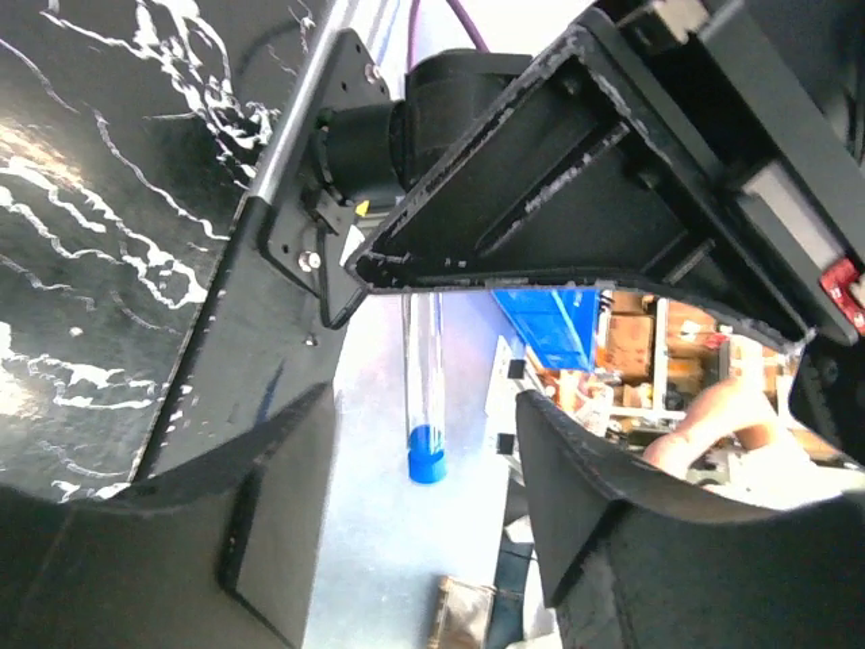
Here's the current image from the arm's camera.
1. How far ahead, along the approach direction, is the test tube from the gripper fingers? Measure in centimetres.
That'd be 5.4 cm.
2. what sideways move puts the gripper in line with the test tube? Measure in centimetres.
0.3 cm to the left to line up with the test tube.
